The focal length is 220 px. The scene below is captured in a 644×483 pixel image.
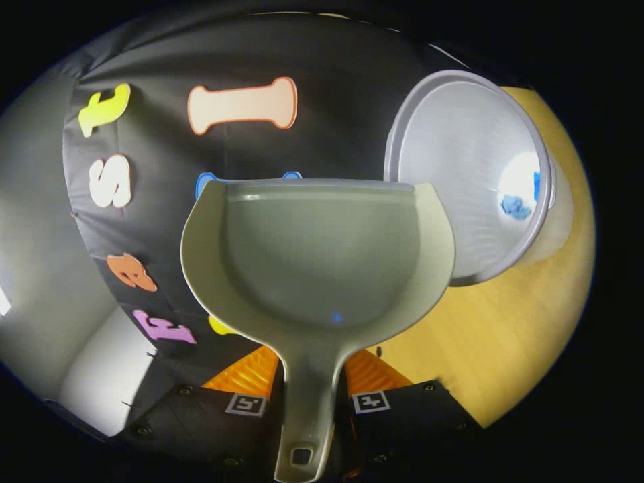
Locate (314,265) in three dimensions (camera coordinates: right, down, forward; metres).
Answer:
(-0.005, 0.018, 0.148)

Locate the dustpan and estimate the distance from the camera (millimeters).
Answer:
[316, 255], 151 millimeters

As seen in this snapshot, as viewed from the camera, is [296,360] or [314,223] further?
[314,223]

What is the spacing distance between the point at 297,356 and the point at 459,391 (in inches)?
14.68

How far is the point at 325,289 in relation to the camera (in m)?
0.14

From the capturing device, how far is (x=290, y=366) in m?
0.09

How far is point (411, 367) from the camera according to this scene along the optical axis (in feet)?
1.28

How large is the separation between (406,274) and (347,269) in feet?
0.14

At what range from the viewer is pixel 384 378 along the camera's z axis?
78 millimetres

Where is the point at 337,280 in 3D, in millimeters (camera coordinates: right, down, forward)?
(10, 29, 144)

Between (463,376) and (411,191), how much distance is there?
1.156ft

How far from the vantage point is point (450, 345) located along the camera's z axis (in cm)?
30.1

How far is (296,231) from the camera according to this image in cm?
15.7

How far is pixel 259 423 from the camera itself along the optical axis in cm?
4.4

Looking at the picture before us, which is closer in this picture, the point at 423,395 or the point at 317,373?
the point at 423,395

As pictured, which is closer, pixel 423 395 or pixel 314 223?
pixel 423 395

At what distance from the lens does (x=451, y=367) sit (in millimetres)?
282
